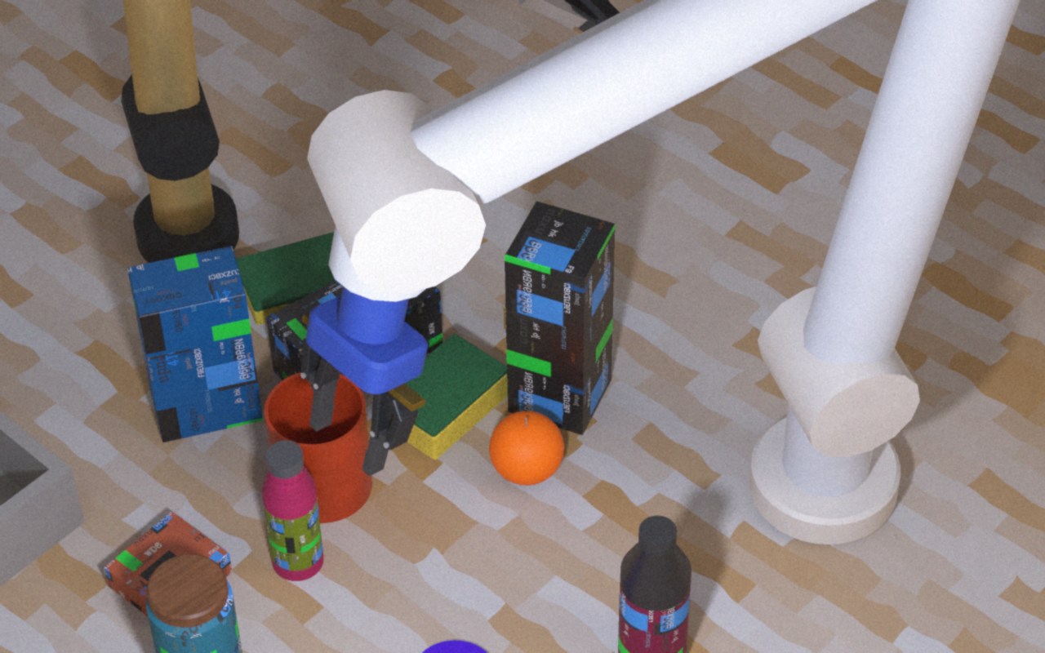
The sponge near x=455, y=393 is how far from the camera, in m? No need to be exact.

2.2

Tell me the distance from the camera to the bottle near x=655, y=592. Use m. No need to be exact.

2.0

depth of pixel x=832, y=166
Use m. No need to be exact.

2.5

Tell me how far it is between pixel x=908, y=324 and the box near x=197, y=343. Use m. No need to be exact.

0.7

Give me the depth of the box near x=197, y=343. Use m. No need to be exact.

2.1

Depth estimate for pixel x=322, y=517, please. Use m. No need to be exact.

2.2

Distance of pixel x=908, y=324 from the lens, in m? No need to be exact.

2.3

